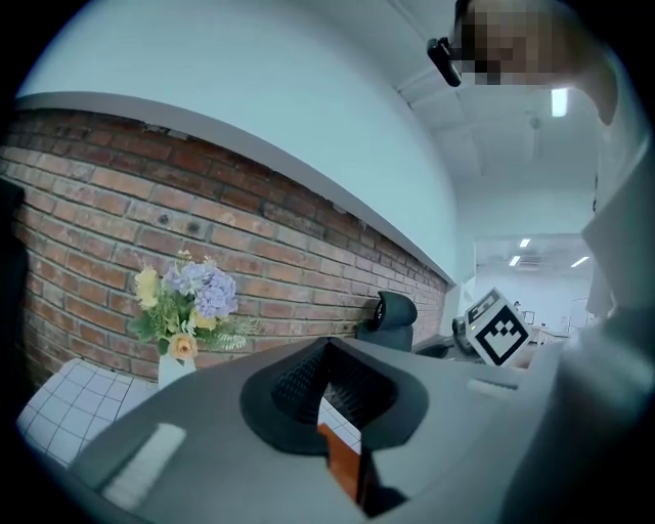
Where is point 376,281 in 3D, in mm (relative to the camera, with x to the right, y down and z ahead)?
(250, 104, 760)

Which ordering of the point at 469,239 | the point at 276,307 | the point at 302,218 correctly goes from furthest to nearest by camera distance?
the point at 469,239 > the point at 302,218 > the point at 276,307

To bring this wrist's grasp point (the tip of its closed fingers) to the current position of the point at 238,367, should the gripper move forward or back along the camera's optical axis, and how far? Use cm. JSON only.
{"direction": "back", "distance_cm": 5.0}

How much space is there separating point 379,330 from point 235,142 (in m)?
0.793

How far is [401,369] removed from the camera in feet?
0.194

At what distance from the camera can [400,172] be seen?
0.679 m

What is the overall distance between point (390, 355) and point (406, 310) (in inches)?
28.58

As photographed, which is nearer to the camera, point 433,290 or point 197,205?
point 197,205

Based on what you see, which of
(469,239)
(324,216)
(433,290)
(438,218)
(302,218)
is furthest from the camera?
(469,239)

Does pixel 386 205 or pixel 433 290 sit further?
pixel 433 290

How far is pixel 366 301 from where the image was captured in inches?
28.24

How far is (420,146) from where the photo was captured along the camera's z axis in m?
0.948

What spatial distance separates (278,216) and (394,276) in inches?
28.65

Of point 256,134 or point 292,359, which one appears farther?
point 256,134

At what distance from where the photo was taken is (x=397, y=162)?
66.8cm

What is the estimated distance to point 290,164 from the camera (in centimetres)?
36.7

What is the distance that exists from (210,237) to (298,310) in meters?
0.346

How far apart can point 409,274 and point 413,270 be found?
0.074m

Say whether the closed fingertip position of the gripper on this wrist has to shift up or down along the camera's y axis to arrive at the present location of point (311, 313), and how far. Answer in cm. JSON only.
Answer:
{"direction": "down", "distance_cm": 13.3}

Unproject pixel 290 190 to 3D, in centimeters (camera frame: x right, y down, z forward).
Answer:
(-12.1, -23.4, 47.9)

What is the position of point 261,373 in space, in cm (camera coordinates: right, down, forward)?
(-3.0, 5.1, 5.8)

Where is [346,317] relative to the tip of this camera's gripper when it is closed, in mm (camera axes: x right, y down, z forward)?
(76, 188, 524)

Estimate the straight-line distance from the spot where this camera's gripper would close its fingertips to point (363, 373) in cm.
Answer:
4.3

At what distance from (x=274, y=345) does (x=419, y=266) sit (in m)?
1.136

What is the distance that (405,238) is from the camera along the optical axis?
27.89 inches

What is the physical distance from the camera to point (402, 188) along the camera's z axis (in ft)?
2.228

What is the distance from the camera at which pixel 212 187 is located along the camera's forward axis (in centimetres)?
34.0
